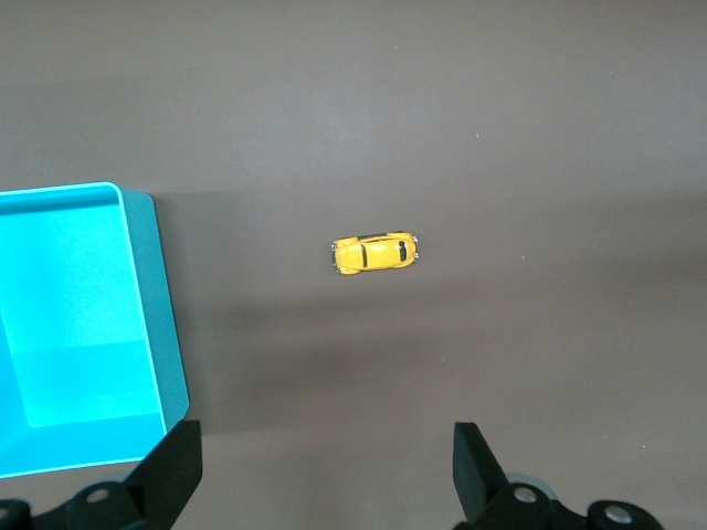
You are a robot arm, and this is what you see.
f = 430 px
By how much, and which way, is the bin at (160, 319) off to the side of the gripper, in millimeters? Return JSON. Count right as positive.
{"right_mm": -230}

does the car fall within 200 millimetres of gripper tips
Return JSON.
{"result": false}

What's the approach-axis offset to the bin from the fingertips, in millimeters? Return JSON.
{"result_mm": 355}

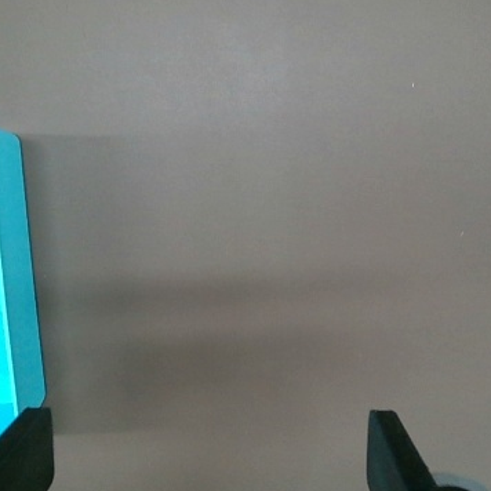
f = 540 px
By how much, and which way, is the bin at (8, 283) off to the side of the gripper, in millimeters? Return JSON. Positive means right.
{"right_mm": -211}

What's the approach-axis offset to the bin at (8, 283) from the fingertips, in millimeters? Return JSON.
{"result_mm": 329}

